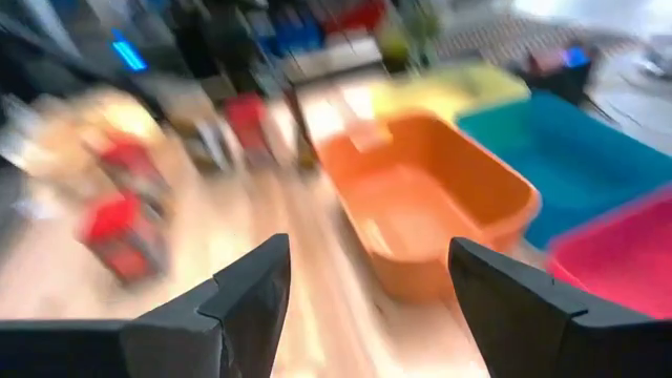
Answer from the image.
The gap from the gripper tips to the blue tray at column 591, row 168 is around 37.2 centimeters.
